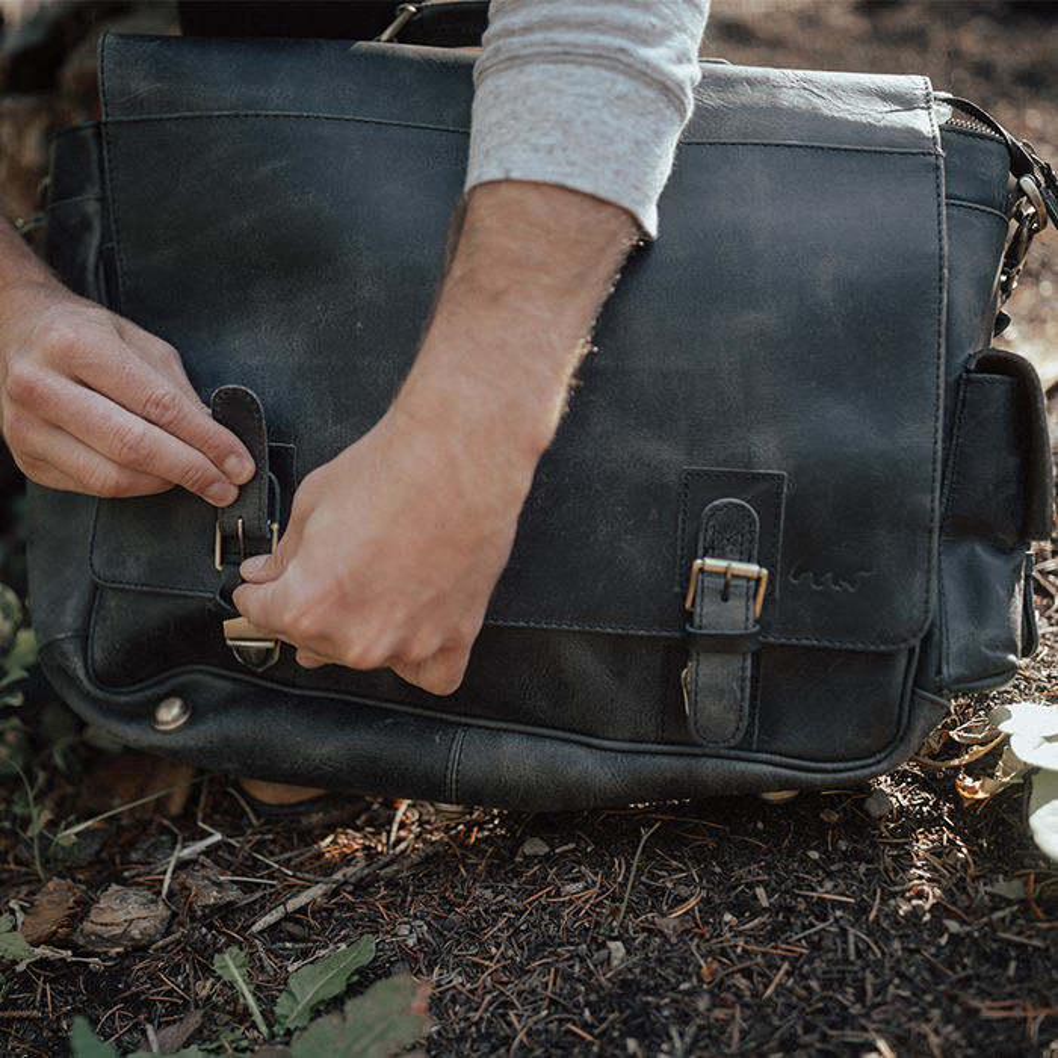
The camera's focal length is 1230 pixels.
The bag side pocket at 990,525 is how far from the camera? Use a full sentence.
Along the camera's viewing axis, the bag side pocket at 990,525 is 49.8 cm out.
